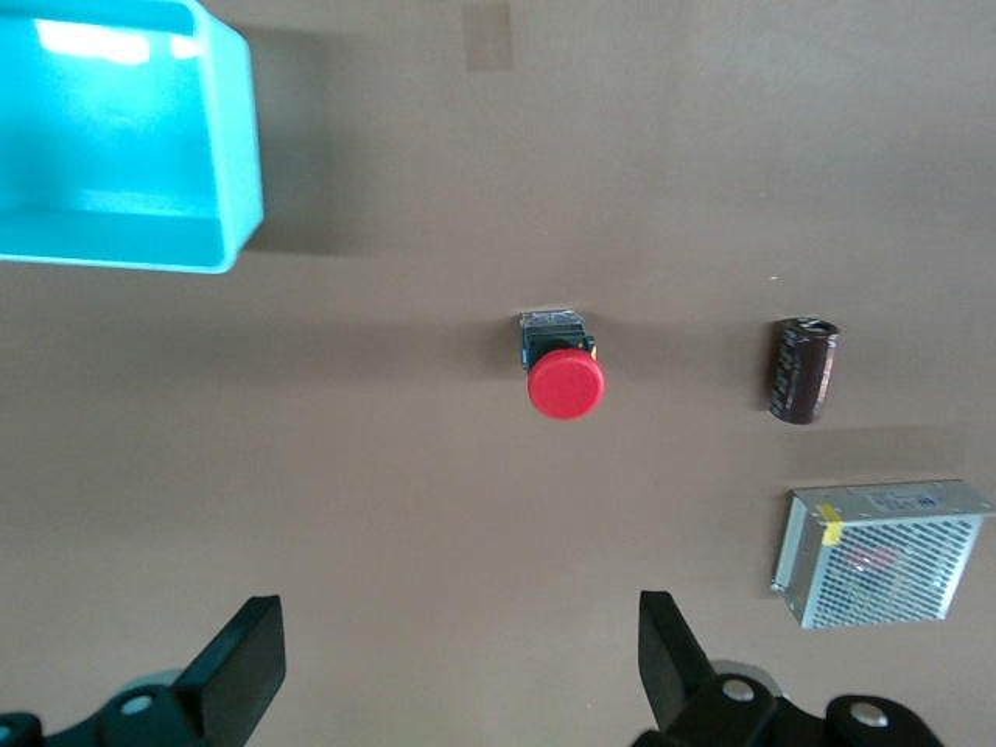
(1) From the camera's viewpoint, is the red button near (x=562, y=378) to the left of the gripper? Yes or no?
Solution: no
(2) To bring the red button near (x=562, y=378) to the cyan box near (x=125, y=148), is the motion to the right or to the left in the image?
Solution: left
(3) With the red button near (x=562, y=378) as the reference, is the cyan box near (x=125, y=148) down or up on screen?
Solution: up
